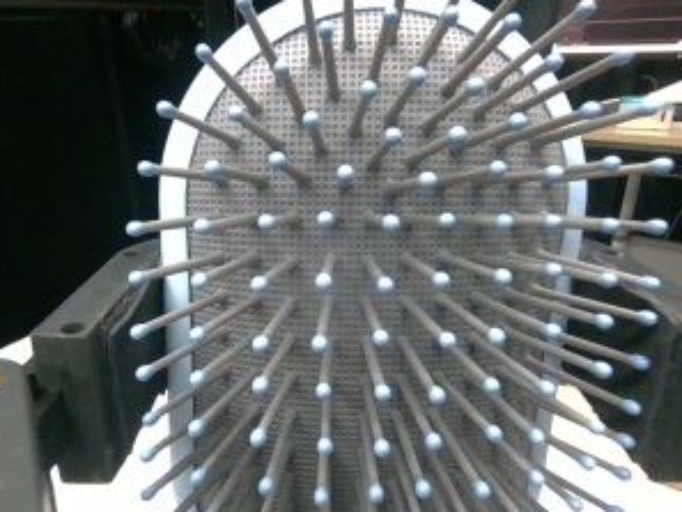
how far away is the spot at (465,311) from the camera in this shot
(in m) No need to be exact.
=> 0.08 metres
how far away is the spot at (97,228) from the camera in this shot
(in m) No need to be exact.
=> 1.24 metres
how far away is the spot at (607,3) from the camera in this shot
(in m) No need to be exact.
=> 1.28 metres
